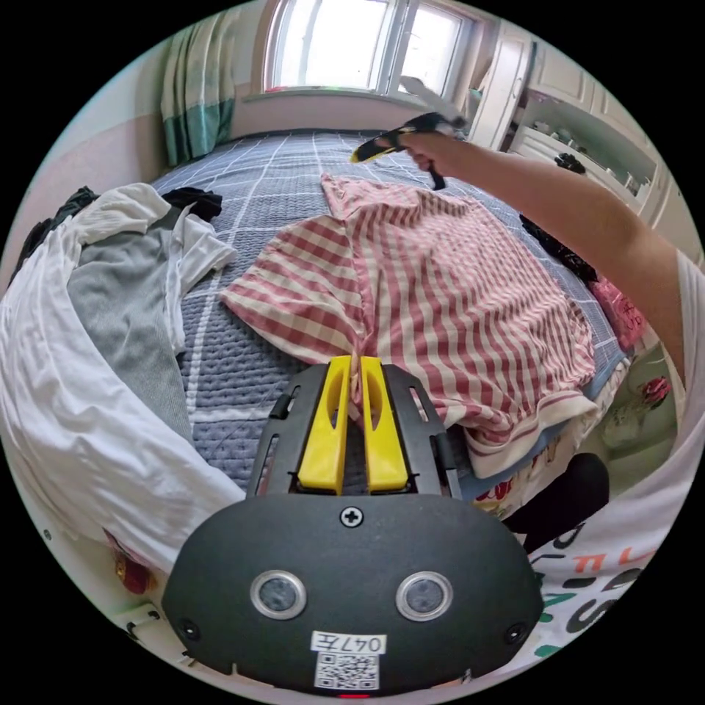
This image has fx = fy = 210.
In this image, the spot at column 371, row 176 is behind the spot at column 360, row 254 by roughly ten inches.
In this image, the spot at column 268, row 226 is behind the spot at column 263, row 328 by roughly four inches.
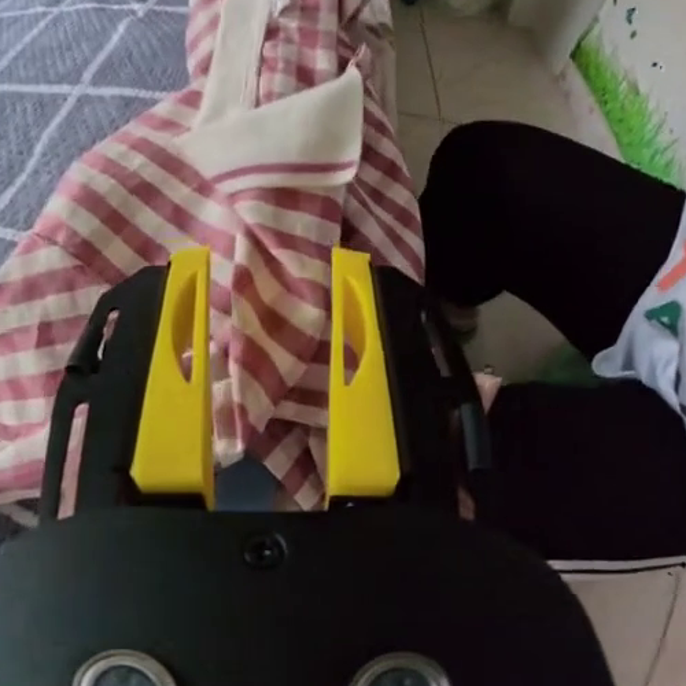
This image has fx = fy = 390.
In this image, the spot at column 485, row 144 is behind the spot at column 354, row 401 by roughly ten inches.
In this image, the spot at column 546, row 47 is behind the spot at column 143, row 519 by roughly forty-three inches.
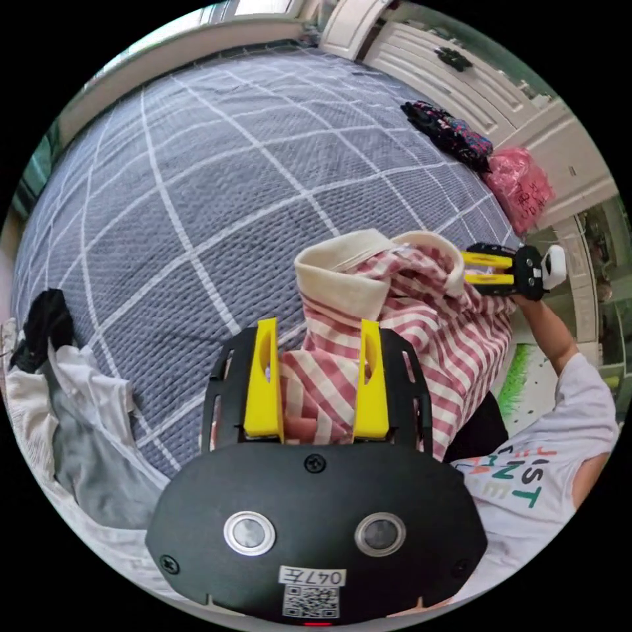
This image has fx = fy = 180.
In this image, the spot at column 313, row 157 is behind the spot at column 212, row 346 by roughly three inches.
